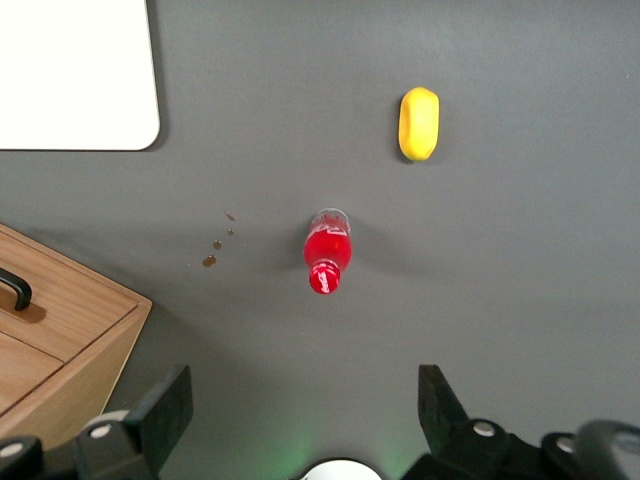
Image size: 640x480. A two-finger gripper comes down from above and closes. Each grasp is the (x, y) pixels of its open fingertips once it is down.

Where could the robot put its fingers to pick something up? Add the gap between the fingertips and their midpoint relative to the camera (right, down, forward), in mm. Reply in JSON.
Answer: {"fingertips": [[391, 125], [441, 125]], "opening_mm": 60, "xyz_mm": [111, -139, 465]}

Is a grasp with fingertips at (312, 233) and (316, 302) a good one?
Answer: Yes

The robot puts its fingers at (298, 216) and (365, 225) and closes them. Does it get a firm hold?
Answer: No

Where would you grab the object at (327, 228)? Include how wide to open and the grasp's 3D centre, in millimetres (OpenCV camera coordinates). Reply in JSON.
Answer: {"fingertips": [[290, 256], [361, 268]], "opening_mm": 70, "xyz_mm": [1, 21, 374]}

